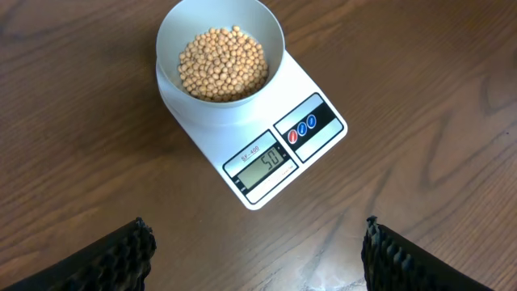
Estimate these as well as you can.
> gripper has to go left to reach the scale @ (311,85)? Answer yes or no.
no
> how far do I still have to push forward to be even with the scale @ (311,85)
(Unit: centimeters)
about 24 cm
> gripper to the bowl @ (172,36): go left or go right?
left
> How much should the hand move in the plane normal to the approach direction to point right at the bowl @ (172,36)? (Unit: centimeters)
left 9 cm / up 6 cm
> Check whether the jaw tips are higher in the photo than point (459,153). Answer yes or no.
no
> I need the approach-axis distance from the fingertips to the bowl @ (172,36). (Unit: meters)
about 0.21 m
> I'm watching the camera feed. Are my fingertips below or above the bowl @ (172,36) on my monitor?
below
